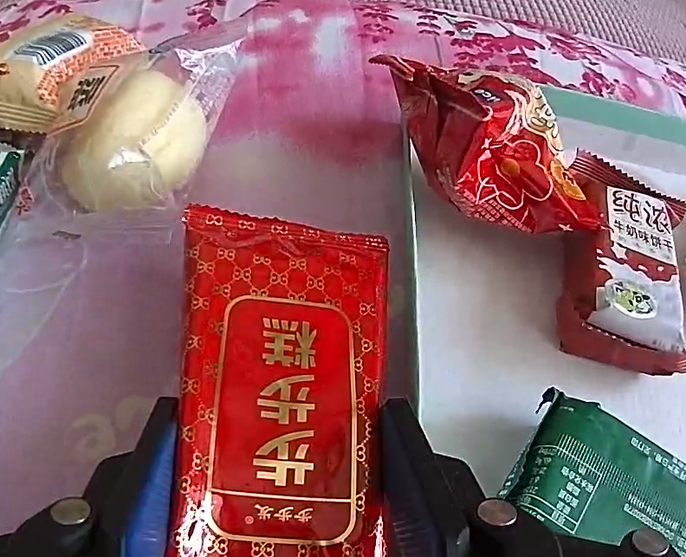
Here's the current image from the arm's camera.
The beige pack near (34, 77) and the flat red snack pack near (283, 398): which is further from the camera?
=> the beige pack
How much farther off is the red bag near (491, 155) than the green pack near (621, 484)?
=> 3.8 centimetres
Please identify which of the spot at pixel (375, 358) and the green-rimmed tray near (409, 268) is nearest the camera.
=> the spot at pixel (375, 358)
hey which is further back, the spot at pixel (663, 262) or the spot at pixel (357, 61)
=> the spot at pixel (357, 61)
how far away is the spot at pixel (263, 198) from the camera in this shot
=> 19.5 centimetres
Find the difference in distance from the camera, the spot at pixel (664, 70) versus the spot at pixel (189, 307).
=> 16.7 centimetres
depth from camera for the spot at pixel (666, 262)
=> 16.4 centimetres
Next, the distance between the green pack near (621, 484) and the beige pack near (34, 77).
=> 22.7 centimetres
